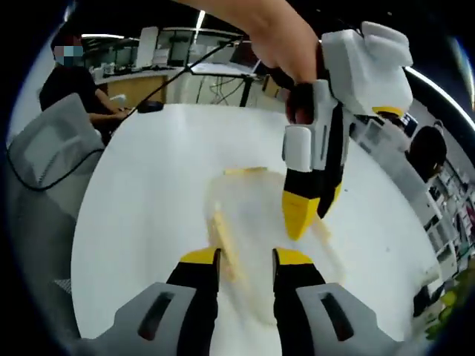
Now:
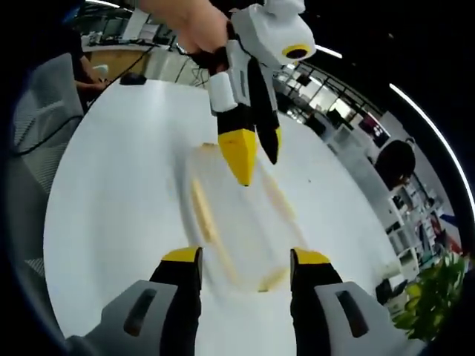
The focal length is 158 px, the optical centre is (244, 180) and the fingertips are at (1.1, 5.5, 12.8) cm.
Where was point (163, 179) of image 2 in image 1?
[188, 208]
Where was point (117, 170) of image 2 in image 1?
[142, 202]
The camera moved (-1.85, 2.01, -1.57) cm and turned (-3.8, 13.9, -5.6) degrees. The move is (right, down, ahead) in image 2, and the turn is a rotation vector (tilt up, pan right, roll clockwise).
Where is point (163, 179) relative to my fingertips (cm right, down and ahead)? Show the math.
In image 1: (188, 208)
Lens distortion: too large to triangulate
Estimated depth ≈ 21.3 cm
Right of the camera ≈ -12.0 cm
Down from the camera ≈ -0.1 cm
Offset = (right, down, depth) - fingertips = (-12.0, -0.1, 21.3) - (1.1, 5.5, 12.8) = (-13.1, -5.6, 8.5) cm
Is that point where the fingertips would close? no
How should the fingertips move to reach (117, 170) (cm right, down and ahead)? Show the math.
In image 1: (142, 202)
Lens distortion: too large to triangulate
Estimated depth ≈ 17.7 cm
Right of the camera ≈ -18.8 cm
Down from the camera ≈ -1.5 cm
Offset = (right, down, depth) - fingertips = (-18.8, -1.5, 17.7) - (1.1, 5.5, 12.8) = (-19.9, -7.0, 4.9) cm
Is that point where the fingertips would close? no
